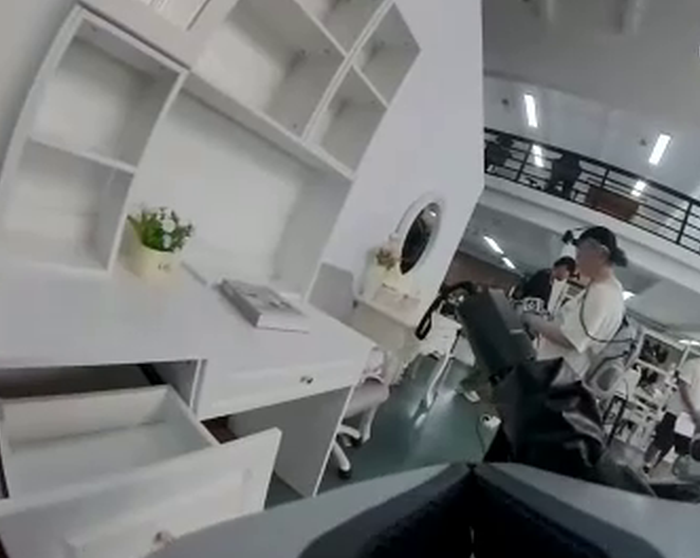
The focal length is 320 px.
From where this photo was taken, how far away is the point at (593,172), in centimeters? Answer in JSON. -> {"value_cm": 378.6}
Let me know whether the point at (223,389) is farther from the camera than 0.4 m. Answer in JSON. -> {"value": true}
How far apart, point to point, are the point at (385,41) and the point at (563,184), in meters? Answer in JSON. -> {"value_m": 4.111}
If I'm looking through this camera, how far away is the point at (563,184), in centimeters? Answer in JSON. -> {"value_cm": 400.1}
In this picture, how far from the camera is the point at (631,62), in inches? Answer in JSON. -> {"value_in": 121.1}
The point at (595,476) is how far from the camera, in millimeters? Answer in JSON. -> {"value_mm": 112}
